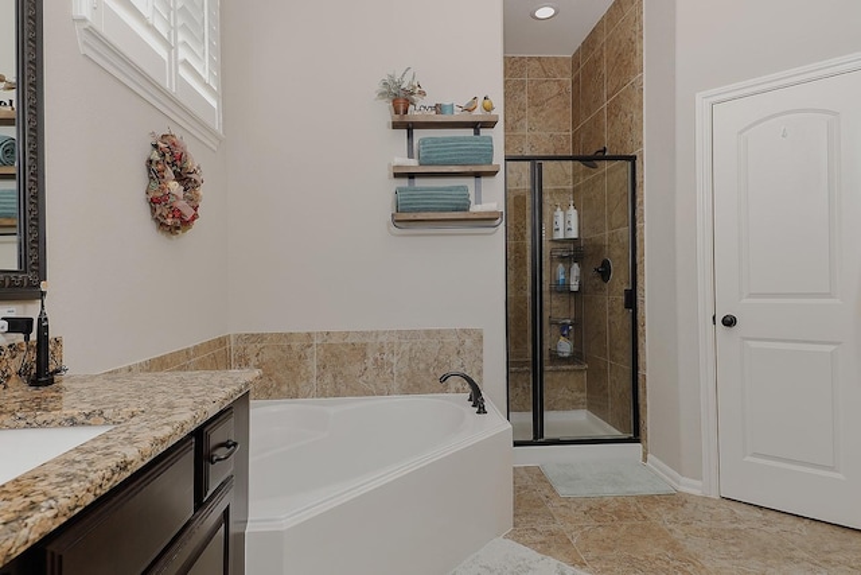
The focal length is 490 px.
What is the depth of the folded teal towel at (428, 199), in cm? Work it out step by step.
Edges: (394, 200), (470, 198)
True span ≈ 39.8 cm
Span in the image = sqrt((470 - 394)^2 + (200 - 198)^2) = 76 px
Depth = focal length * true span / span in the image = 490 * 39.8 / 76 = 256.6 cm
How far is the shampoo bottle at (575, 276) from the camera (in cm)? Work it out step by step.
Edges: (575, 261), (574, 291)
True span ≈ 19.7 cm
Span in the image = sqrt((575 - 574)^2 + (291 - 261)^2) = 30 px
Depth = focal length * true span / span in the image = 490 * 19.7 / 30 = 321.8 cm
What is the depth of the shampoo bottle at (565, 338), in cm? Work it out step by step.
Edges: (566, 323), (564, 358)
True span ≈ 22.9 cm
Span in the image = sqrt((566 - 564)^2 + (358 - 323)^2) = 35 px
Depth = focal length * true span / span in the image = 490 * 22.9 / 35 = 320.6 cm
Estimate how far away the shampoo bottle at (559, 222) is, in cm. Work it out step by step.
Edges: (558, 204), (558, 239)
True span ≈ 22.2 cm
Span in the image = 239 - 204 = 35 px
Depth = focal length * true span / span in the image = 490 * 22.2 / 35 = 310.8 cm
